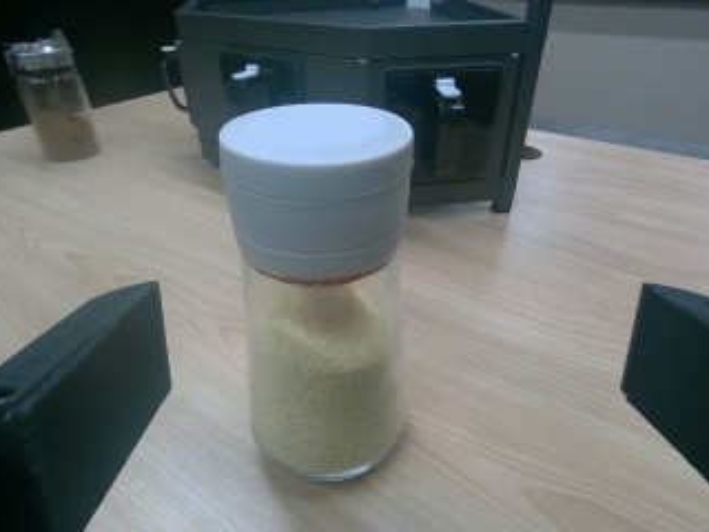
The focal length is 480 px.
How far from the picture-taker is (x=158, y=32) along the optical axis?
1019 mm

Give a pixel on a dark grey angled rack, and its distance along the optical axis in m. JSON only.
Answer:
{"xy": [360, 76], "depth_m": 0.396}

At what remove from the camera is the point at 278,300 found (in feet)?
0.619

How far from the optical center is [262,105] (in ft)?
1.488

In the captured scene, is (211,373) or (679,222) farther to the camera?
(679,222)

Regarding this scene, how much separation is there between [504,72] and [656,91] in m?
1.558

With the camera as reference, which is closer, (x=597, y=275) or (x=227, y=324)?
(x=227, y=324)

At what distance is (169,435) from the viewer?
0.252 m

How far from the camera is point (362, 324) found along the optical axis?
189 millimetres

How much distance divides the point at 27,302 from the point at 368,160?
32.2cm

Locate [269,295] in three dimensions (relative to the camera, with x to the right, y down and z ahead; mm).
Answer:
(-34, 12, 190)

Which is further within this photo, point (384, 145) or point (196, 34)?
point (196, 34)

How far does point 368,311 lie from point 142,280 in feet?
0.835

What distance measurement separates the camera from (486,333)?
32.2cm

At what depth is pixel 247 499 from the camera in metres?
0.221

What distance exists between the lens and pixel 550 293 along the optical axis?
0.362 metres

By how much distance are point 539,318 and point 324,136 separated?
236mm

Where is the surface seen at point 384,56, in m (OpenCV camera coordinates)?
(0.024, -0.167, 0.384)
